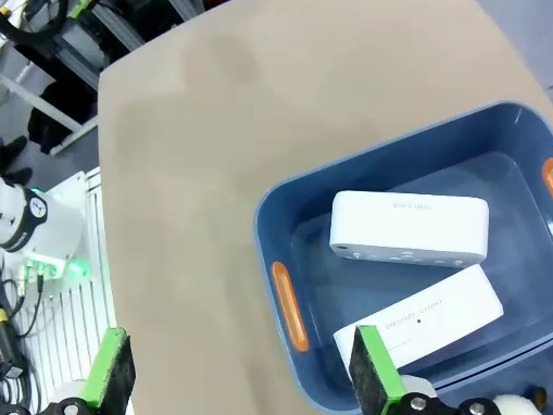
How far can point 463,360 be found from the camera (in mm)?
296

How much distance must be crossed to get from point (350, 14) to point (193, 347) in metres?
0.459

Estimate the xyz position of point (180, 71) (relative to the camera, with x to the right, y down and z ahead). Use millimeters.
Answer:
(-135, -195, 526)

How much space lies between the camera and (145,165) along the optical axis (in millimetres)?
493

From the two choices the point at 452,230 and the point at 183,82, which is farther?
the point at 183,82

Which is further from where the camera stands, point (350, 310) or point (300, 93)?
point (300, 93)

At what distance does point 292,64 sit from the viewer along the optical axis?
476 mm

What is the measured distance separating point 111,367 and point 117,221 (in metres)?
0.404

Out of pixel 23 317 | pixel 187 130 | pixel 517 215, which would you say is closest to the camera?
pixel 517 215

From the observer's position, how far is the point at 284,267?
0.365 m

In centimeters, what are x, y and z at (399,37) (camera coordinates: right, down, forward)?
(15.4, -21.6, 44.8)

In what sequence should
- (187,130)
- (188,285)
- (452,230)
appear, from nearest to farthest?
(452,230)
(188,285)
(187,130)

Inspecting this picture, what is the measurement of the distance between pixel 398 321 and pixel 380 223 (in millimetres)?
79

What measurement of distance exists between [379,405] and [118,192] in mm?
466

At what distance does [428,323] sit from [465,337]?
86mm

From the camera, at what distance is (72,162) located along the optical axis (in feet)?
5.256

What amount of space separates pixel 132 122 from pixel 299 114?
241 millimetres

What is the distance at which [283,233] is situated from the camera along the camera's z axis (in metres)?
0.391

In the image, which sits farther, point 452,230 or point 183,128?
point 183,128

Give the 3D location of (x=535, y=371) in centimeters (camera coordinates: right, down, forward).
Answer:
(25.3, 15.4, 29.9)

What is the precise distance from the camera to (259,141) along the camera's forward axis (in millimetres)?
455

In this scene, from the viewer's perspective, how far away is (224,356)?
15.46 inches

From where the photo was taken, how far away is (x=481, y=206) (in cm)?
29.3
